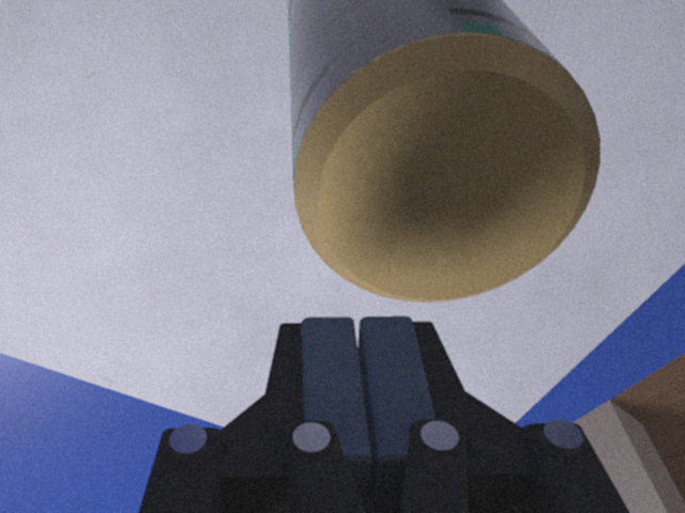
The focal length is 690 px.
Distance from the claw tips to the can @ (434, 144) is estimated at 3.8 cm.
Among pixel (684, 26) and pixel (431, 128), the end effector's fingertips are closer to pixel (431, 128).
